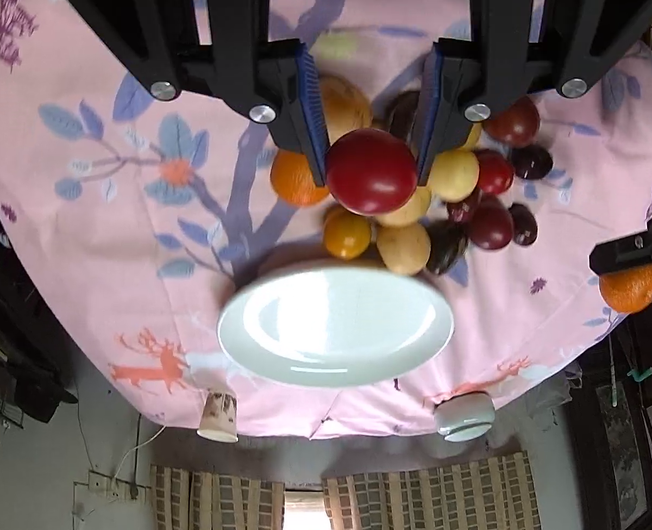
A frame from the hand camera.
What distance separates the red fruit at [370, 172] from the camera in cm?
10.1 centimetres.
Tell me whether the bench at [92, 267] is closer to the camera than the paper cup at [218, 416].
Yes.
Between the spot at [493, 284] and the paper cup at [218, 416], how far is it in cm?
46.2 centimetres.
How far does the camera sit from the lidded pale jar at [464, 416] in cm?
59.9 centimetres.
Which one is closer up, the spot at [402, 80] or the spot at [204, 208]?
The spot at [402, 80].
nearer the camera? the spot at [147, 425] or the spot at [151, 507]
The spot at [151, 507].
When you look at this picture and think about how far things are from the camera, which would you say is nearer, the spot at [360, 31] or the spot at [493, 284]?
The spot at [360, 31].
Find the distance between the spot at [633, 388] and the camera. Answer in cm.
120.4 centimetres.
